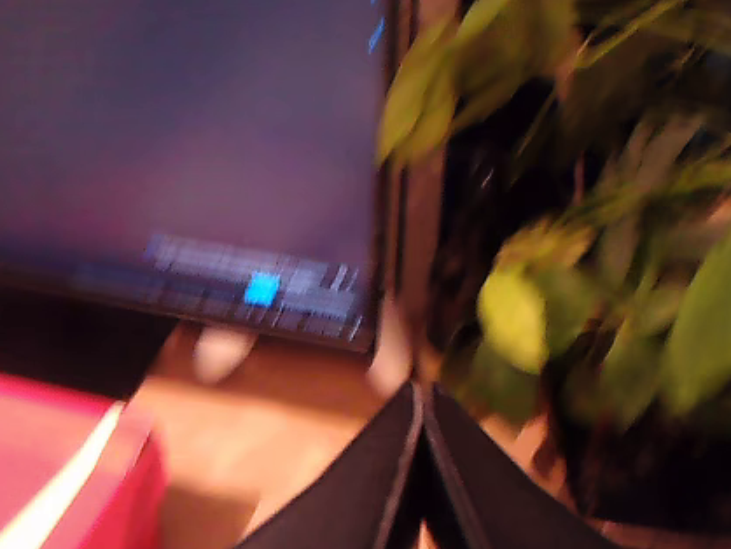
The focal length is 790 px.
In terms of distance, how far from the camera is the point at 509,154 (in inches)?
19.60

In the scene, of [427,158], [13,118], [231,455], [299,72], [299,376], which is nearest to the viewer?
[299,72]

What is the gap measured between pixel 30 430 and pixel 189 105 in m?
0.181

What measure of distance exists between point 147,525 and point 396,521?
0.377 m

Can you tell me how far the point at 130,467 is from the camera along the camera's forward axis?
397mm

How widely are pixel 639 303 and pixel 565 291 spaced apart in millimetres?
37

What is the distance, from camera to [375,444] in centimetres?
10.8

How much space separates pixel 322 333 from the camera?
45.8cm

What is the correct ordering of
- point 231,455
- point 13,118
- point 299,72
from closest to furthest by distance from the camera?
point 299,72
point 13,118
point 231,455

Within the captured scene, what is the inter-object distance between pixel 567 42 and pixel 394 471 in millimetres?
373

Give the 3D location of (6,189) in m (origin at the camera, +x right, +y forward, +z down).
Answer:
(-0.204, 0.466, -0.049)

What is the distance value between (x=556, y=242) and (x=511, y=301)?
0.040m

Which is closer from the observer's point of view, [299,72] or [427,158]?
[299,72]

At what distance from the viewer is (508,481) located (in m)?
0.097

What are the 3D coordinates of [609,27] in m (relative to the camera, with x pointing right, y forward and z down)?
(0.133, 0.422, -0.135)

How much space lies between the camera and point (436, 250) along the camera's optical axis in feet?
1.805

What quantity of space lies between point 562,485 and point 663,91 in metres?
0.248

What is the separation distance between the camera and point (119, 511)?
1.290ft

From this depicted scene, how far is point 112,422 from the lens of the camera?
41.6cm

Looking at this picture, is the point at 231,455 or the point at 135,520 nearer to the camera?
the point at 135,520

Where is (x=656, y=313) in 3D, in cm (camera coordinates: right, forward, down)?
(13.6, 36.8, 1.9)

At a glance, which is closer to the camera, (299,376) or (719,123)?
(719,123)

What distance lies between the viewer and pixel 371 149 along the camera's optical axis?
0.394 m
